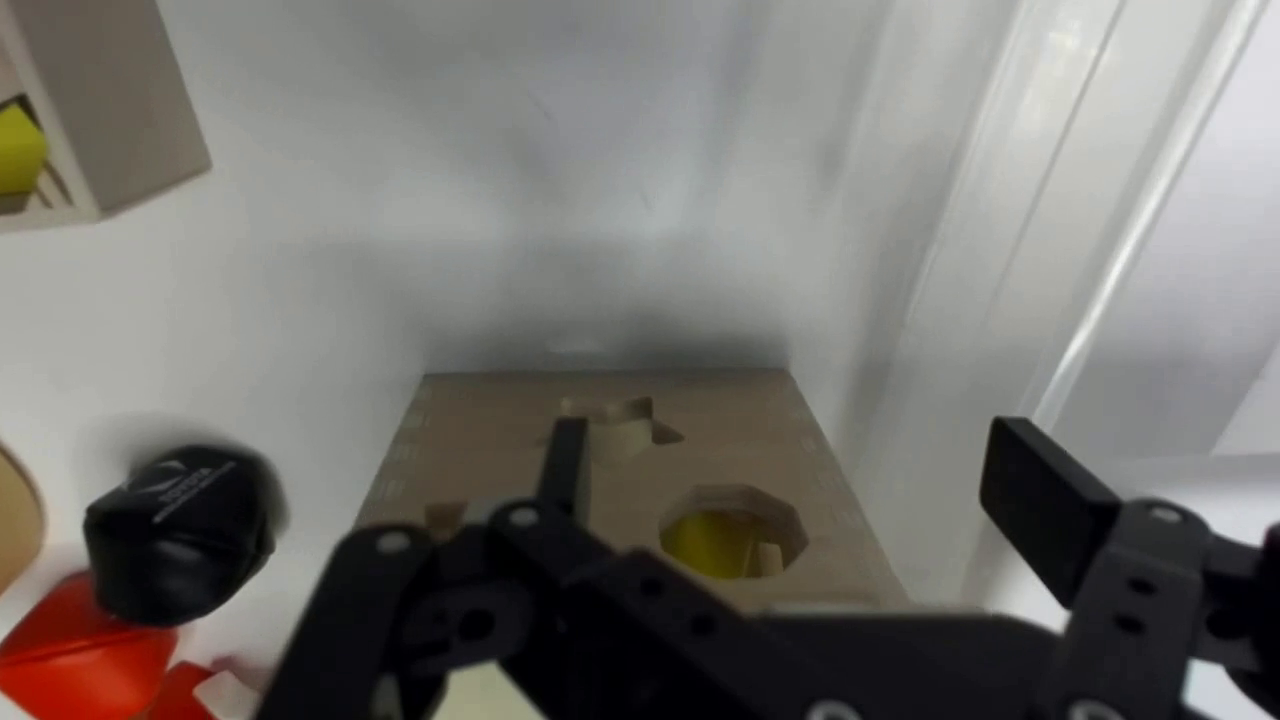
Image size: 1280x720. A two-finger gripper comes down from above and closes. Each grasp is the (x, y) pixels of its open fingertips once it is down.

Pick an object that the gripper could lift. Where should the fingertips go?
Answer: [[81, 466], [295, 568]]

